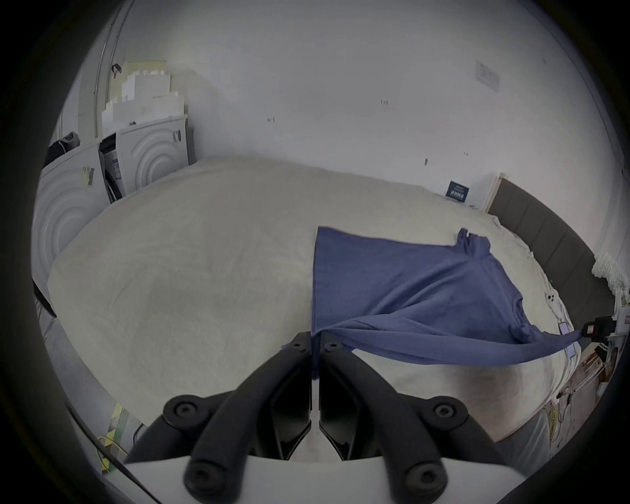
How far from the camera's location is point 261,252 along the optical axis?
0.37m

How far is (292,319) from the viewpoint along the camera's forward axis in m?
0.27

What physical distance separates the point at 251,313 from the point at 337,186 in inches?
24.87

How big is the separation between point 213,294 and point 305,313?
6.17 inches

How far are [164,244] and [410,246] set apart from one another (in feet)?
2.02

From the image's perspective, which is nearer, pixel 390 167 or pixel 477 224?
pixel 477 224

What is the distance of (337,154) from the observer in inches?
39.89

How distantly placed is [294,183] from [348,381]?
2.374 ft

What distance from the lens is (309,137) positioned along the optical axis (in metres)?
0.97

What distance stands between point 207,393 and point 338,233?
40.3 centimetres

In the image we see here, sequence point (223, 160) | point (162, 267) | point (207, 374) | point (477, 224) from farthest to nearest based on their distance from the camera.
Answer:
point (223, 160), point (477, 224), point (162, 267), point (207, 374)

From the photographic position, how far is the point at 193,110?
2.873ft

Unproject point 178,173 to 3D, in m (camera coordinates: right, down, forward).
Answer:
(-0.709, -0.407, 0.733)

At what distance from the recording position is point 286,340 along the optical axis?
240 mm

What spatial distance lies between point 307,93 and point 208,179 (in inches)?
28.85

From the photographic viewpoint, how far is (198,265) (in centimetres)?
31.7

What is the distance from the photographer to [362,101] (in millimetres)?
796

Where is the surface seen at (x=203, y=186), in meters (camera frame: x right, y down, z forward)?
(-0.436, -0.259, 0.613)

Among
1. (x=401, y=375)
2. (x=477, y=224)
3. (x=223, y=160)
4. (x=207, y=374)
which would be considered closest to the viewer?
(x=207, y=374)

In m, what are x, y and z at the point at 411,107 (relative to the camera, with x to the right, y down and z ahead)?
(0.548, -0.828, 0.757)

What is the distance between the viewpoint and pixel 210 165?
0.85 m

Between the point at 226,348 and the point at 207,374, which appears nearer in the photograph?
the point at 207,374

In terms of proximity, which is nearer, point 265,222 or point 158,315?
point 158,315
